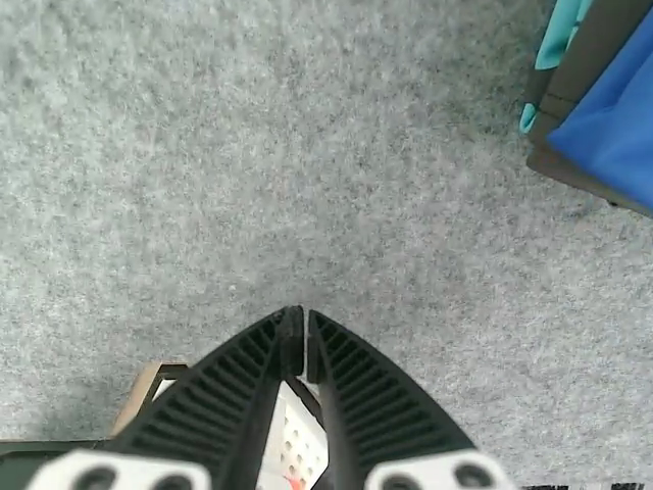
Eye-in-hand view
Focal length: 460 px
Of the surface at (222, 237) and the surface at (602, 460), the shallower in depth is the surface at (222, 237).
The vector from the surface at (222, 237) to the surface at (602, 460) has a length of 10.1 inches.
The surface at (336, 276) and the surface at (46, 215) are 5.5 inches apart.
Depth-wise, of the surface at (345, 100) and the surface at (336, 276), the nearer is the surface at (345, 100).
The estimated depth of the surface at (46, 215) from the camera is 8.5 inches.
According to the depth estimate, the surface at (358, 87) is 7.7 inches from the camera.
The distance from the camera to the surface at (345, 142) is 8.0 inches.
